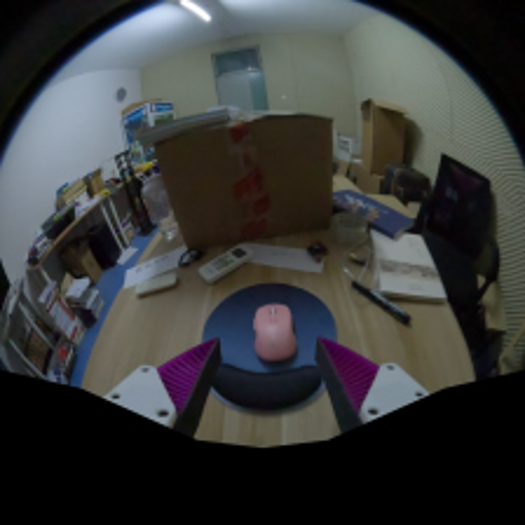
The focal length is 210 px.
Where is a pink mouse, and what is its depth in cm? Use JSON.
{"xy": [275, 341], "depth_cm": 27.6}
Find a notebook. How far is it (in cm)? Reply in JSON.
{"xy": [406, 268], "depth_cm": 37.9}
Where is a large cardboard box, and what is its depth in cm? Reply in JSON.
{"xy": [268, 176], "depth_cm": 44.8}
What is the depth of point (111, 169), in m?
2.177
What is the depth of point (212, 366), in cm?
12.5
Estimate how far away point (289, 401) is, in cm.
22.6
